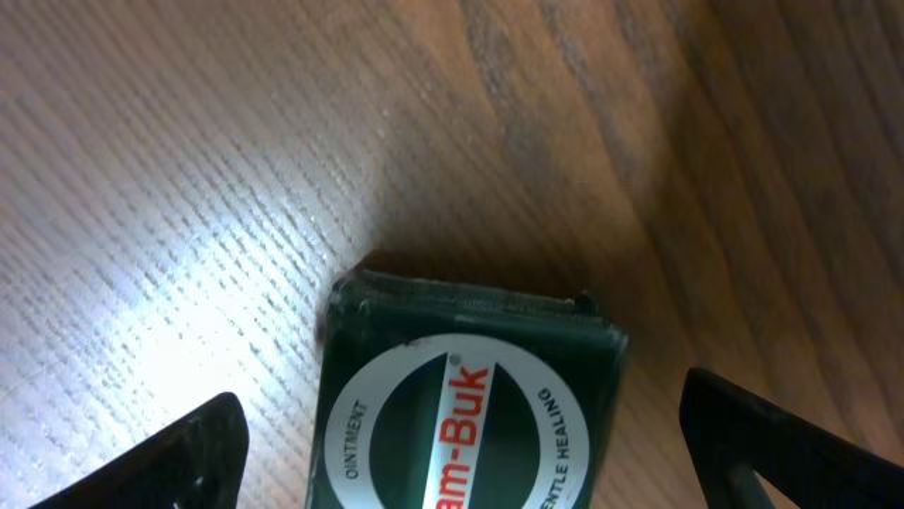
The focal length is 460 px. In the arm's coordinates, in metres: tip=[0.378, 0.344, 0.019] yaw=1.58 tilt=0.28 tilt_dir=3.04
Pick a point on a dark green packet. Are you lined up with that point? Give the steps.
Dark green packet: pixel (472, 369)
Spot straight below the gripper: (447, 421)
Error right in the picture: about 0.005 m
Error up in the picture: about 0.011 m
Picture right, in the arm's axes = (cos(yaw), sin(yaw)) = (cos(1.58), sin(1.58)) = (-0.009, 1.000)
Picture up, in the arm's axes = (-sin(yaw), cos(yaw)) = (-1.000, -0.009)
Move = error right * picture right + error up * picture up = 0.005 * (-0.009, 1.000) + 0.011 * (-1.000, -0.009) = (-0.011, 0.005) m
Target = tip + move = (0.378, 0.344) + (-0.011, 0.005) = (0.367, 0.349) m
Distance to move = sqrt((-0.011)^2 + 0.005^2) = 0.012 m
Lined up (within 0.02 m)? 0.012 < 0.02, so yes
